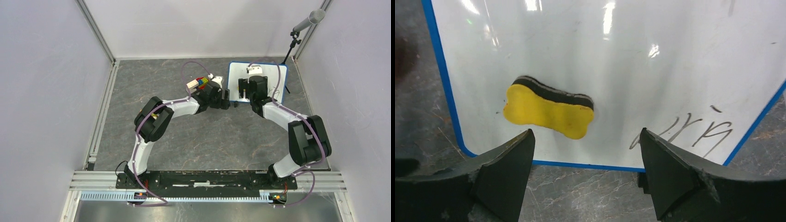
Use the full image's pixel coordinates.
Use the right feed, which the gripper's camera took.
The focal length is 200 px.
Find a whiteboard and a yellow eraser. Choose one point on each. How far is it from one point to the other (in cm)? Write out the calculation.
Whiteboard: at (626, 55), depth ≈ 15.6 cm
Yellow eraser: at (547, 111), depth ≈ 16.6 cm
Offset in the image plane ≈ 7.7 cm
Depth offset = 16.6 - 15.6 = 1.0 cm
Total distance = sqrt(offset in the image plane^2 + depth offset^2) = sqrt(7.7^2 + 1.0^2) = 7.8 cm
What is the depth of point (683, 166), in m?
0.082
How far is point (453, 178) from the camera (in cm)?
6.2
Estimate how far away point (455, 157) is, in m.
0.227
